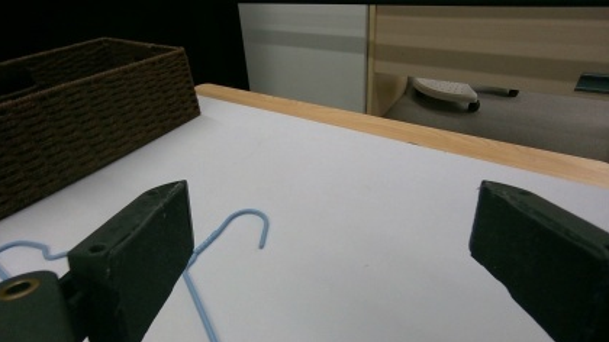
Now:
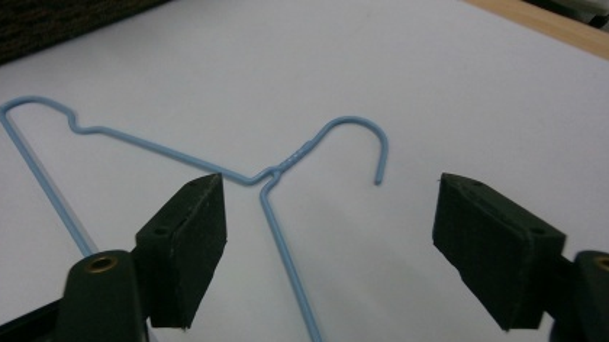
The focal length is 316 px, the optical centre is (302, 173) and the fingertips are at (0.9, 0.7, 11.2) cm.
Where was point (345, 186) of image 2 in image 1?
[241, 255]
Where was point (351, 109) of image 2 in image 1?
[245, 204]
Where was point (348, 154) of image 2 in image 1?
[243, 234]
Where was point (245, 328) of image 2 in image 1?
out of view
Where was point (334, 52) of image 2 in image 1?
[234, 170]
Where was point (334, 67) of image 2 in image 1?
[234, 180]
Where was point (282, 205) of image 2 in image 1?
[198, 276]
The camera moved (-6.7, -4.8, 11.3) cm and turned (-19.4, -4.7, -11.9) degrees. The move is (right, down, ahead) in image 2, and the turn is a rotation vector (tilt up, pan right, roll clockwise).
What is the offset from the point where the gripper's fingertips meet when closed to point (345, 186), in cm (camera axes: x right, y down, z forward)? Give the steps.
Match in image 1: (241, 255)
Lens distortion: small
Without the rotation = (241, 255) rotated by (19.4, 4.7, 11.9) degrees = (265, 135)
Shift in x = 265 − 345 = -80 px
Pixels from centre = 265 − 302 = -37 px
Depth = (focal length × move right − pixels from centre × move ahead) / shift = (316 × (-6.7) − (-37) × 11.3) / (-80) = (-2117.2 − (-418.1)) / (-80) = -1699.1 / (-80) = 21.2 cm
Right of the camera = (x − centre x) × depth / focal length = (345 − 302) × 21.2 / 316 = 2.9 cm
Down from the camera = (y − centre y) × depth / focal length = (186 − 173) × 21.2 / 316 = 0.9 cm
Offset = (right, down, depth) − fingertips = (2.9, 0.9, 21.2) − (0.9, 0.7, 11.2) = (2.0, 0.2, 10.0) cm
Between the fingers? no
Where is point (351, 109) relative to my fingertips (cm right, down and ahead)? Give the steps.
Match in image 1: (245, 204)
Lens distortion: small
Without the rotation = (245, 204) rotated by (19.4, 4.7, 11.9) degrees = (276, 86)
Shift in x = 276 − 351 = -75 px
Pixels from centre = 276 − 302 = -26 px
Depth = (focal length × move right − pixels from centre × move ahead) / shift = (316 × (-6.7) − (-26) × 11.3) / (-75) = (-2117.2 − (-293.8)) / (-75) = -1823.4 / (-75) = 24.3 cm
Right of the camera = (x − centre x) × depth / focal length = (351 − 302) × 24.3 / 316 = 3.8 cm
Down from the camera = (y − centre y) × depth / focal length = (109 − 173) × 24.3 / 316 = -4.9 cm
Offset = (right, down, depth) − fingertips = (3.8, -4.9, 24.3) − (0.9, 0.7, 11.2) = (2.9, -5.6, 13.1) cm
Between the fingers? no
